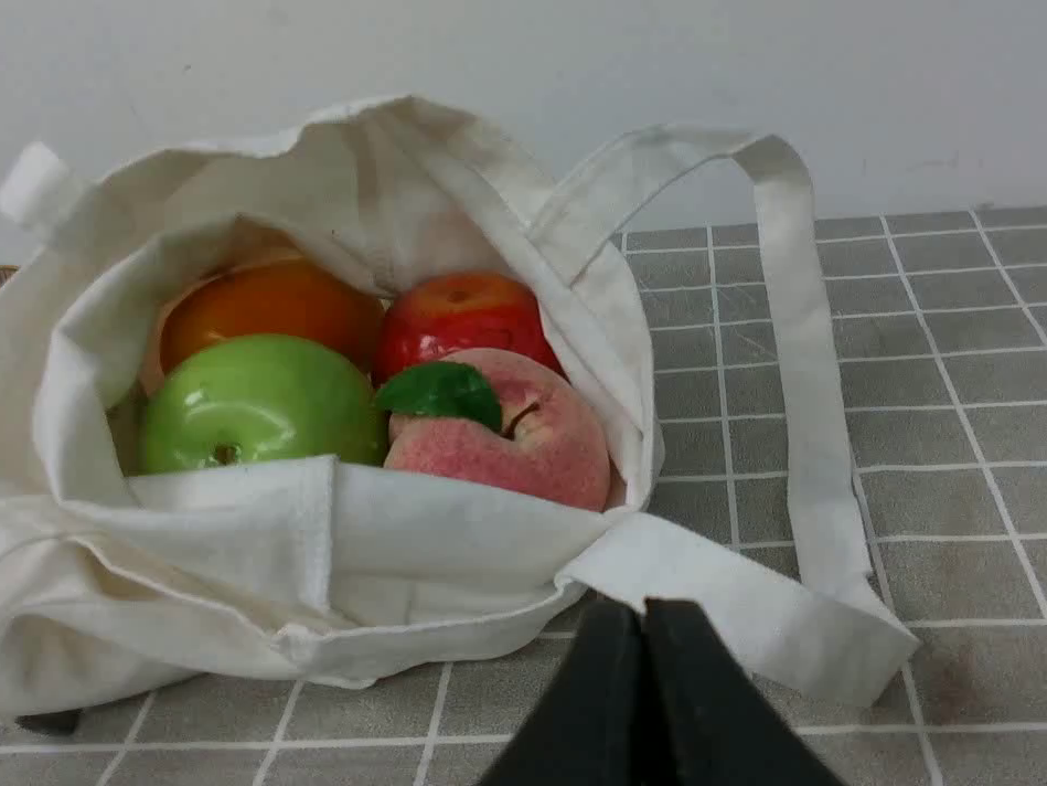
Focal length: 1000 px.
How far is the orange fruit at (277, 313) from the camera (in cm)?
32.2
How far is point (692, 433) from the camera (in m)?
0.391
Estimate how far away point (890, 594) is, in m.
0.313
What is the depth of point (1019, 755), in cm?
26.3
